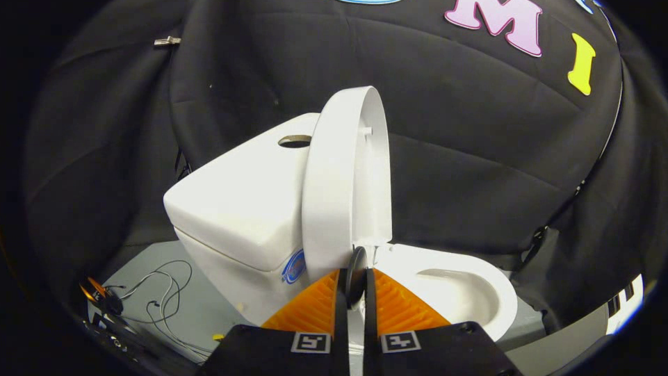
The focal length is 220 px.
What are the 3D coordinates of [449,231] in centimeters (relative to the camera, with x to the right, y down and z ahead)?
(52.2, 23.4, 91.3)

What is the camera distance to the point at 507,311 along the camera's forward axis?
33.9 centimetres

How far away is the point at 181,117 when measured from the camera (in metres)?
0.924

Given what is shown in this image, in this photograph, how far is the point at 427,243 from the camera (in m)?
0.985

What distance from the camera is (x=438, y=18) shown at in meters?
0.446

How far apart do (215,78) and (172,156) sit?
65.7 centimetres

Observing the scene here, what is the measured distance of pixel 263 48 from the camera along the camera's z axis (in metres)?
0.659

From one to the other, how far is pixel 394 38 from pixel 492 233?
1.045 m

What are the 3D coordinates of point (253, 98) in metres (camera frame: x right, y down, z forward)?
(-0.335, -0.406, 0.794)

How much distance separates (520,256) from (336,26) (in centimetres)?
158.1

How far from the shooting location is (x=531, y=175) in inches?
25.70

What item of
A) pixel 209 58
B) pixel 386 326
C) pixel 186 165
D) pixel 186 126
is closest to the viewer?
pixel 386 326

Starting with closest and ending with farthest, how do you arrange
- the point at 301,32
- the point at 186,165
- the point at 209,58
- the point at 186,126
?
the point at 301,32 < the point at 209,58 < the point at 186,126 < the point at 186,165

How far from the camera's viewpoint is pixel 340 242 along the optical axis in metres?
0.142

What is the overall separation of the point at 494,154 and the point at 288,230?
822 mm

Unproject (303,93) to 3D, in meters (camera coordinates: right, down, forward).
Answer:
(-0.118, -0.386, 0.734)

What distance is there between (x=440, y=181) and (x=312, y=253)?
0.768m

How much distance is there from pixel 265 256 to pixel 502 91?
84.5 cm

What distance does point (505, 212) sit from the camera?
2.560ft

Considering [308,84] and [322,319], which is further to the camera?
[308,84]

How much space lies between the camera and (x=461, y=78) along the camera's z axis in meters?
0.557

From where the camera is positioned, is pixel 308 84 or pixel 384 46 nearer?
pixel 384 46
